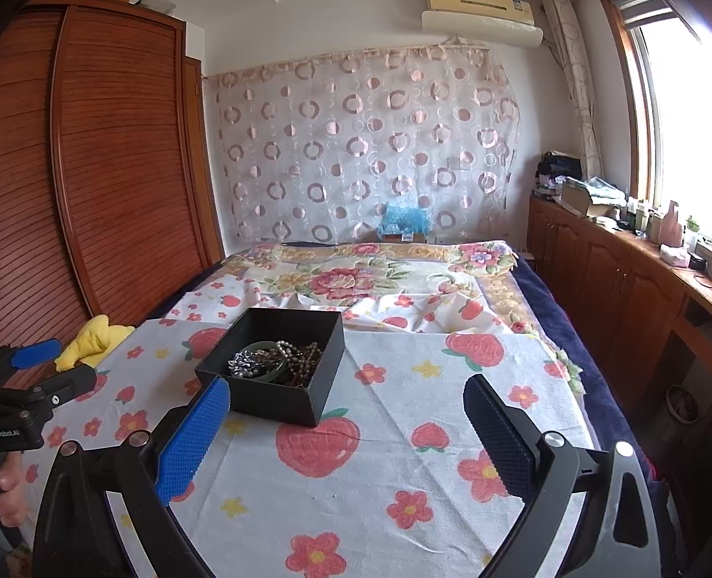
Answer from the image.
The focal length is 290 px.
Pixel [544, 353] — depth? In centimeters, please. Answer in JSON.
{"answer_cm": 31.4}
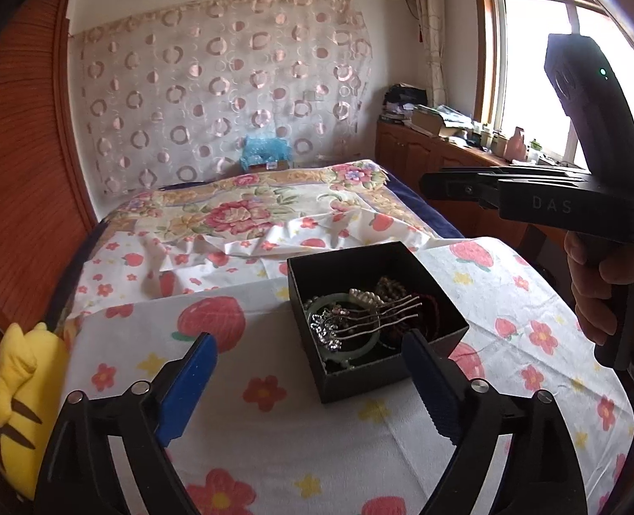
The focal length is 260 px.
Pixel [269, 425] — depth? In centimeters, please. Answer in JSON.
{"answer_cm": 17.1}
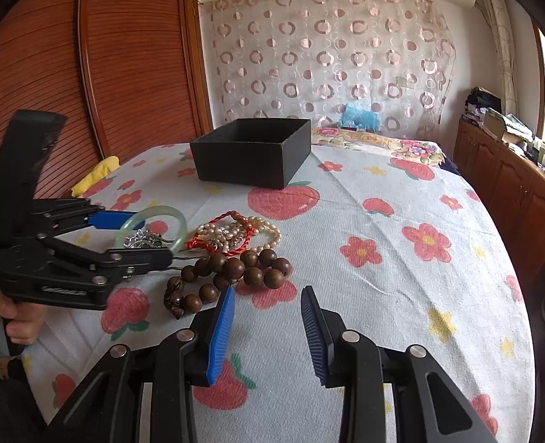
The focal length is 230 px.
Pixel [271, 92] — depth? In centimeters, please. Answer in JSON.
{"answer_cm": 195.6}
